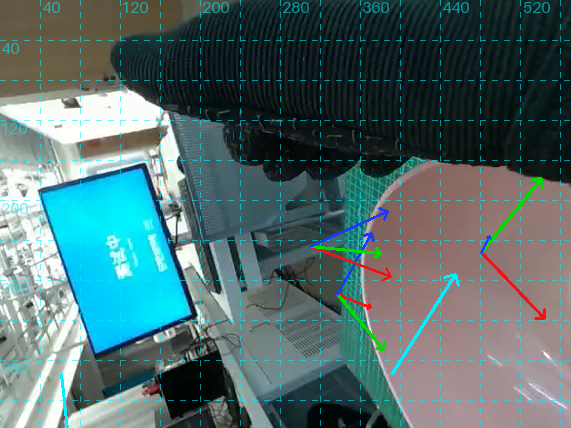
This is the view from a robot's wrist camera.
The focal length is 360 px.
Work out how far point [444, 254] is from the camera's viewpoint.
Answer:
Looks like 20.5 centimeters.
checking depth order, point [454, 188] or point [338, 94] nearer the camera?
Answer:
Going with point [338, 94].
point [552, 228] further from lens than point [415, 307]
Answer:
nope
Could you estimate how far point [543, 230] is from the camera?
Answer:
Around 17.2 centimeters.
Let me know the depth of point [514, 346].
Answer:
Close to 20.7 centimeters.
